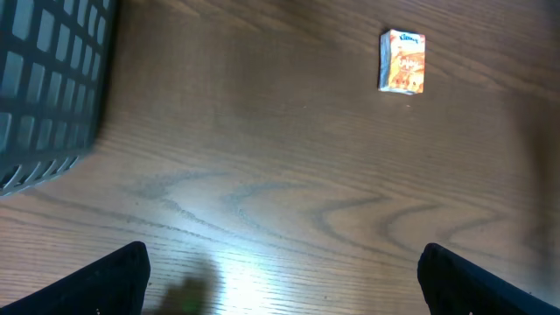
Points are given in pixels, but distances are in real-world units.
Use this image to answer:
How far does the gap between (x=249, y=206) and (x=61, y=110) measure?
0.21 meters

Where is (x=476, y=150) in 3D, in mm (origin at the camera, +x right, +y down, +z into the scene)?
(283, -10, 410)

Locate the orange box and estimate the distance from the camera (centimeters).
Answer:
(402, 60), 35.5 centimeters

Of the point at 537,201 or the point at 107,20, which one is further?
the point at 537,201

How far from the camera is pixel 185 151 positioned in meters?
0.34

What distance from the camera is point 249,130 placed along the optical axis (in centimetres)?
35.6

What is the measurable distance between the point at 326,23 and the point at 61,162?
1.100 ft

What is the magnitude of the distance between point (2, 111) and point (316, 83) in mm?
299

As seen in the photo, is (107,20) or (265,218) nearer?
(107,20)

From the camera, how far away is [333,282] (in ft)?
1.25

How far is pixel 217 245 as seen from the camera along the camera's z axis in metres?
0.35

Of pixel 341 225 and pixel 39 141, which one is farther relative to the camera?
pixel 341 225

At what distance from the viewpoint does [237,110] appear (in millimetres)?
353

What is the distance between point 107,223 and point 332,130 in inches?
11.71

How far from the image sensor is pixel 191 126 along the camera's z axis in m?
0.34

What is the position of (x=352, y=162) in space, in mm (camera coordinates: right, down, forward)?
(94, 6, 379)

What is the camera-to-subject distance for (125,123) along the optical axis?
332 mm

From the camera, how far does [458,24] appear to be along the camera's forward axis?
39.9cm
